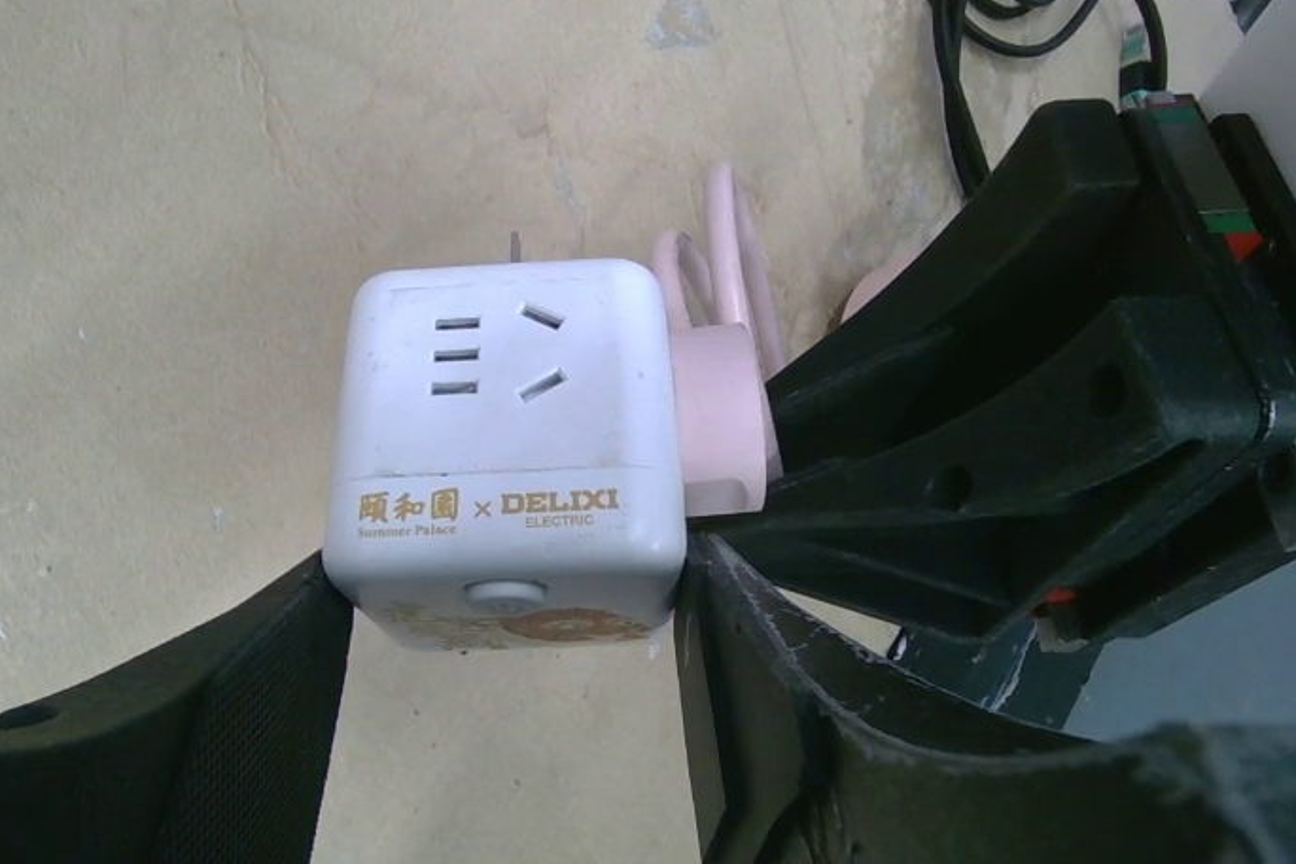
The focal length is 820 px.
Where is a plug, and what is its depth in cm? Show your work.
Position in the image: (504, 543)
Endpoints: (334, 465), (677, 446)
Apparent size = √((677 - 334)² + (465 - 446)²) = 344 px
Physical size ≈ 5.4 cm
Depth = focal length · physical size / apparent size = 820 · 5.4 / 344 = 12.9 cm
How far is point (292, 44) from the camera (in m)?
0.233
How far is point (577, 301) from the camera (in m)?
0.139
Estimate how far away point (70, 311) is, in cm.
20.7
